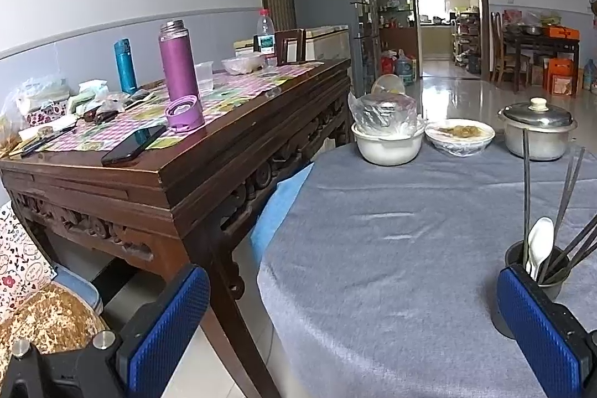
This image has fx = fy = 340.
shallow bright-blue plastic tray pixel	No shallow bright-blue plastic tray in view.
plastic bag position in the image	column 384, row 114
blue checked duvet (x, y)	No blue checked duvet visible.
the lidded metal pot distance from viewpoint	72.2 centimetres.
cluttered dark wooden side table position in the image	column 174, row 166
